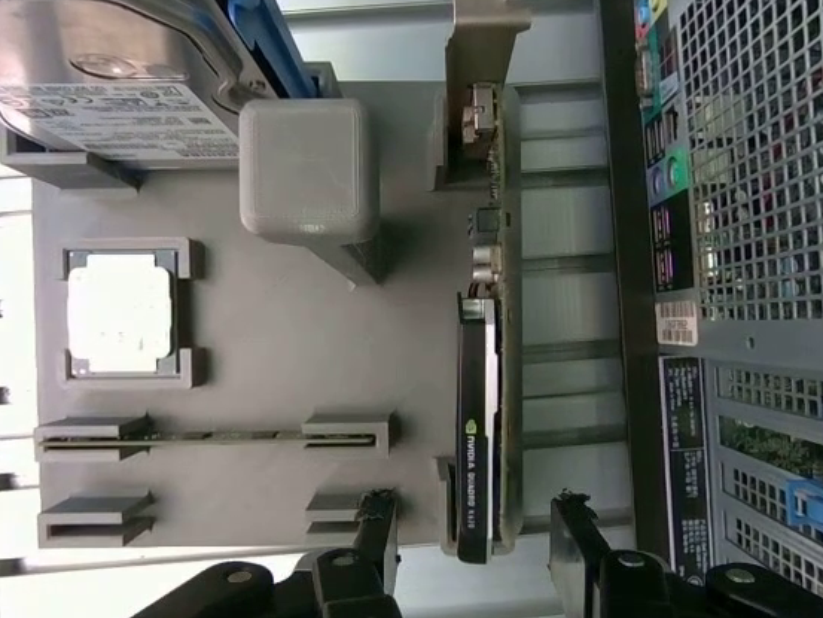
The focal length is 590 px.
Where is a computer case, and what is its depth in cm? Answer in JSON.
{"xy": [779, 154], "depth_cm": 16.3}
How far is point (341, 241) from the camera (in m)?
0.134
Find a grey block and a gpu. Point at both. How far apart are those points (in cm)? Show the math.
Grey block: at (307, 170), depth ≈ 12.3 cm
Gpu: at (476, 407), depth ≈ 19.0 cm
Difference in the image plane ≈ 7.0 cm
Depth difference = 19.0 − 12.3 = 6.7 cm
Total distance = √(difference in the image plane² + depth difference²) = √(7.0² + 6.7²) = 9.7 cm
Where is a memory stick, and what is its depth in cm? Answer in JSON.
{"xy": [213, 438], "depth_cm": 25.0}
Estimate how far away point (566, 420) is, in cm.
27.3
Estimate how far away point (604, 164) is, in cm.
26.9
